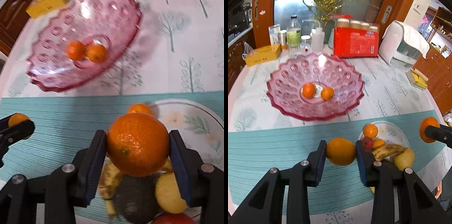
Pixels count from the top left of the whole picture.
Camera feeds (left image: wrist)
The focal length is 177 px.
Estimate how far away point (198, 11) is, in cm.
36.6
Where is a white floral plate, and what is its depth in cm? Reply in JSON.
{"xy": [209, 129], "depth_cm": 25.4}
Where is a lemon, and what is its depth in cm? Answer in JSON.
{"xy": [169, 194], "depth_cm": 17.4}
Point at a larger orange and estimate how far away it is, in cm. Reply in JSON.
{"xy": [138, 143], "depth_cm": 10.2}
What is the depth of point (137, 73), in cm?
33.3
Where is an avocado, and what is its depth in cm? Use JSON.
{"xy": [137, 201], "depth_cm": 19.3}
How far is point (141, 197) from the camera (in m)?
0.20
